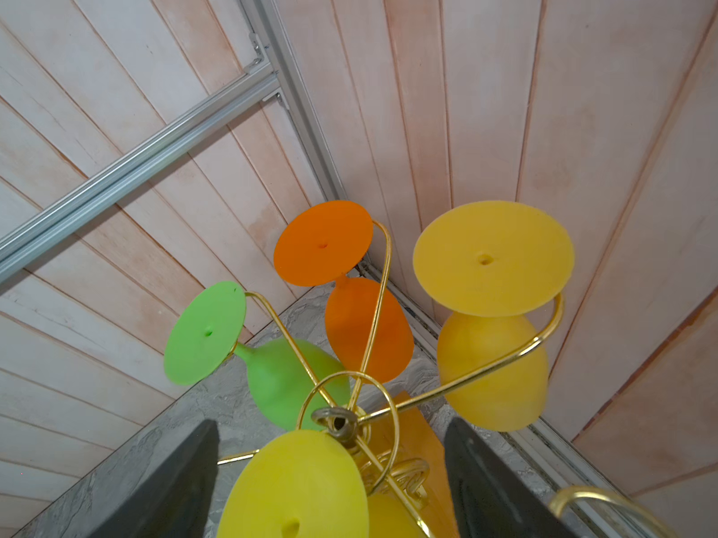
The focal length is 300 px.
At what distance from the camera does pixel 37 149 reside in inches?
12.39

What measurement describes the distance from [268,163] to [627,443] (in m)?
0.55

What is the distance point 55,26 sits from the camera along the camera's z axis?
0.28m

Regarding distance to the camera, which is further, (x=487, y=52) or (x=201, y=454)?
(x=487, y=52)

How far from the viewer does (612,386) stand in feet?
0.99

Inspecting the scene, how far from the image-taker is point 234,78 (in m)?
0.39

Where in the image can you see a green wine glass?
(279,378)

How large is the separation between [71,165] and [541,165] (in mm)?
501

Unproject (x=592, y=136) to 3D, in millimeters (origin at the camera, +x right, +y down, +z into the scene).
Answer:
(133, -71, 186)

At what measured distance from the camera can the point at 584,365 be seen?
31.6 centimetres

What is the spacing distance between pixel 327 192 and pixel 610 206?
40.8cm

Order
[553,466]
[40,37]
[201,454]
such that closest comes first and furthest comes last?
[201,454] → [40,37] → [553,466]

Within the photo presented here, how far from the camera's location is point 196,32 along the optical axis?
13.56 inches

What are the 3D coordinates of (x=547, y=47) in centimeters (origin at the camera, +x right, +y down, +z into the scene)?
(10.2, -11.4, 17.4)

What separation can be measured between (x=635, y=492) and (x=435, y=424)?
0.22 m

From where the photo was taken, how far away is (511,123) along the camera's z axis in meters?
0.22

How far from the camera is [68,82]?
0.30 meters

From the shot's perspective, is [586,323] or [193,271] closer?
[586,323]
